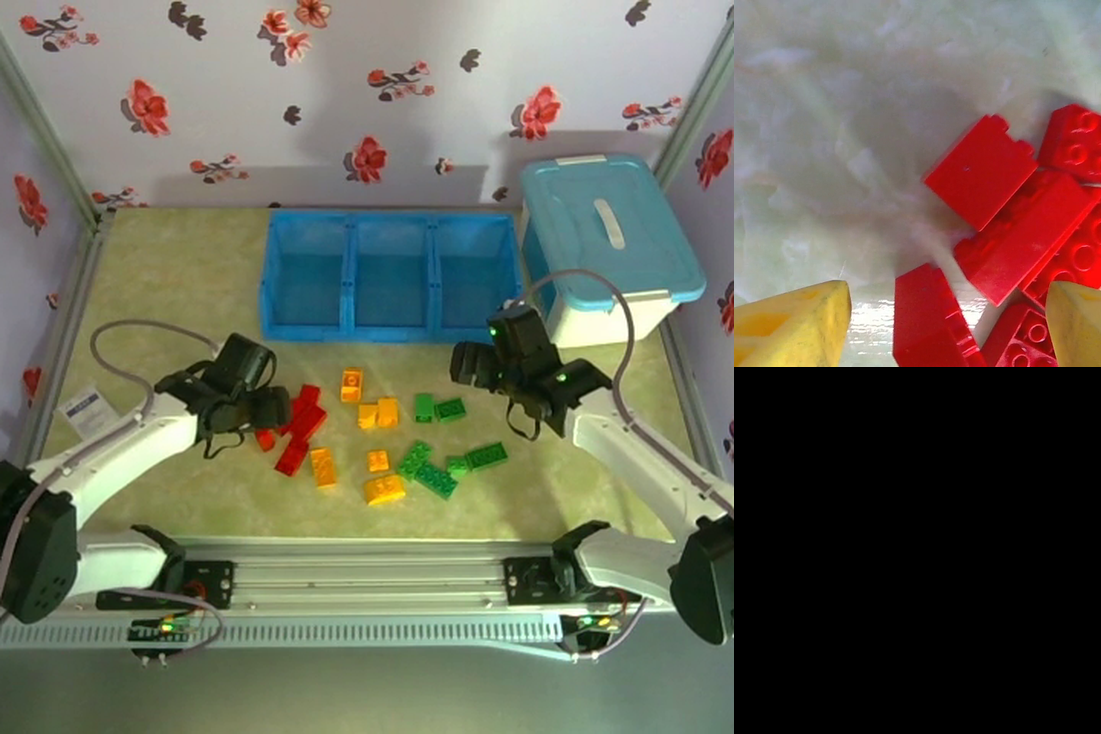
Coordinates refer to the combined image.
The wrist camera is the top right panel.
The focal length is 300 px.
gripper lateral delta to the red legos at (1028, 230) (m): right 0.035
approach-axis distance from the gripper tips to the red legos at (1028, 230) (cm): 3.6
